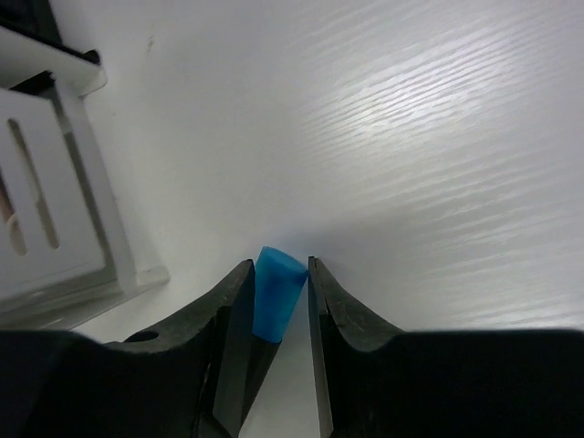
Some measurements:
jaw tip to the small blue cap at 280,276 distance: 0.3cm
